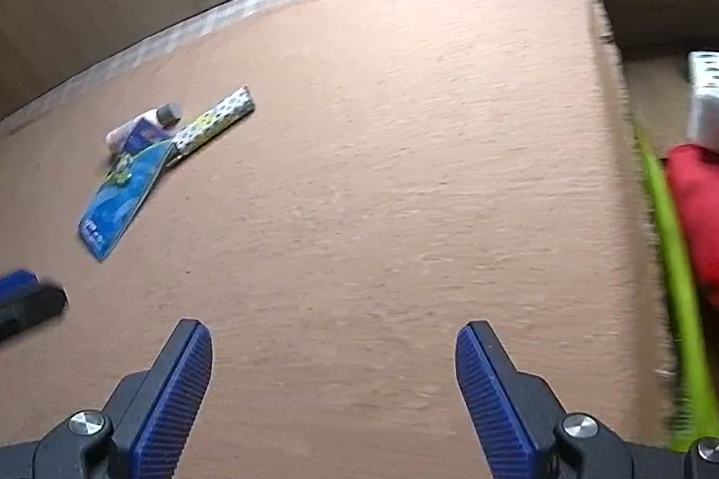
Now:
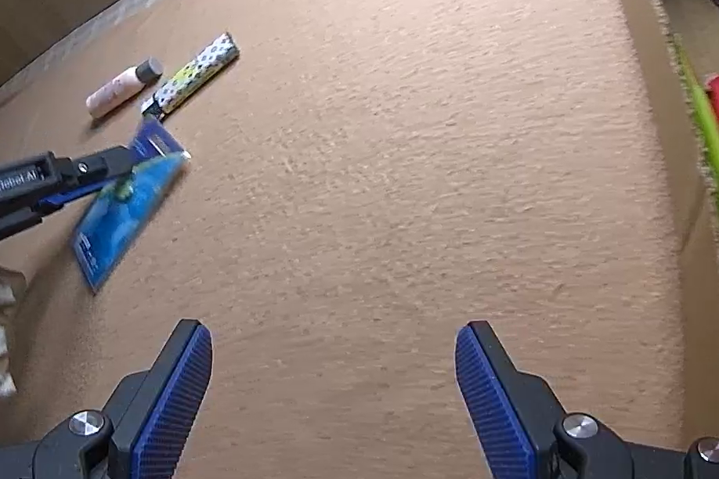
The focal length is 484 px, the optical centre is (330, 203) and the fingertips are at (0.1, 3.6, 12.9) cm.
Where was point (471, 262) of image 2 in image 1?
[454, 302]
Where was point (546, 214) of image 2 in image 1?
[521, 264]
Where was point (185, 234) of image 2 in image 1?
[199, 267]
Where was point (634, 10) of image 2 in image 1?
[606, 88]
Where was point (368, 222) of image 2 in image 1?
[366, 265]
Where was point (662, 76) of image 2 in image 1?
[622, 147]
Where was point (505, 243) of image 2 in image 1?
[484, 287]
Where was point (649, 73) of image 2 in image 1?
[617, 143]
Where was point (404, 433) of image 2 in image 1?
[390, 447]
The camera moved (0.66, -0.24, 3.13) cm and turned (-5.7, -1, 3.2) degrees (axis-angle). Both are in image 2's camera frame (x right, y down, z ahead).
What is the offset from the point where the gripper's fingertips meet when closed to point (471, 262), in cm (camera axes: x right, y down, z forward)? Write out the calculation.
Same point in image 1: (454, 302)
Lens distortion: too large to triangulate
Depth by eye ≈ 18.7 cm
Right of the camera ≈ 5.6 cm
Down from the camera ≈ 2.4 cm
Offset = (right, down, depth) - fingertips = (5.6, 2.4, 18.7) - (0.1, 3.6, 12.9) = (5.5, -1.2, 5.8) cm
If I closed now, would that point be between the fingertips? no
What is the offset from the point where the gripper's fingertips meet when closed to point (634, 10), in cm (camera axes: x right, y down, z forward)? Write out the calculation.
Same point in image 1: (606, 88)
Lens distortion: too large to triangulate
Depth by eye ≈ 15.9 cm
Right of the camera ≈ 12.5 cm
Down from the camera ≈ -8.0 cm
Offset = (right, down, depth) - fingertips = (12.5, -8.0, 15.9) - (0.1, 3.6, 12.9) = (12.4, -11.6, 3.0) cm
If I closed now, would that point be between the fingertips? no
